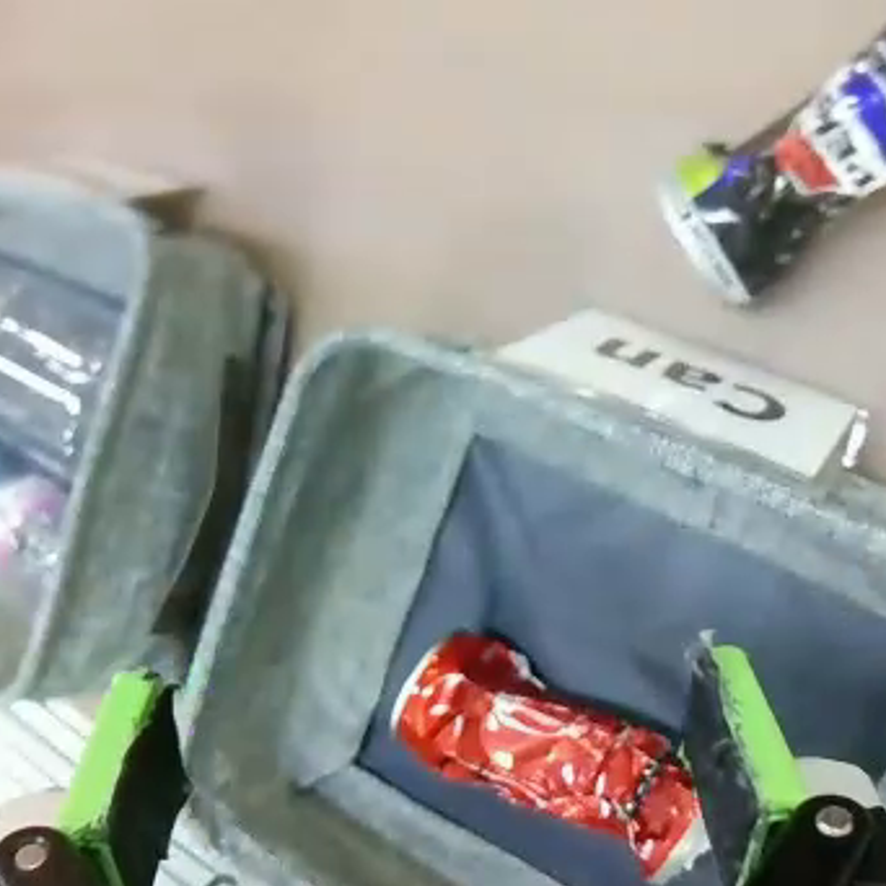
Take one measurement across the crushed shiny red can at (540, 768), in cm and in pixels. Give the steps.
True span ≈ 4.6 cm
Edge pixels: (519, 806), (581, 700)
Apparent span = √((581 - 519)² + (806 - 700)²) = 123 px
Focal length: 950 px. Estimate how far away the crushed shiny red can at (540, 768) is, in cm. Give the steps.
Distance = focal length × true span / apparent span = 950 × 4.6 / 123 = 35.5 cm
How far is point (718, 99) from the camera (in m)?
0.337
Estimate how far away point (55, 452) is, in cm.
51.1
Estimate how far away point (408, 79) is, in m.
0.405
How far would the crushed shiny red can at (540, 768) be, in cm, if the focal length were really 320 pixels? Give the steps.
Distance = focal length × true span / apparent span = 320 × 4.6 / 123 = 12.0 cm
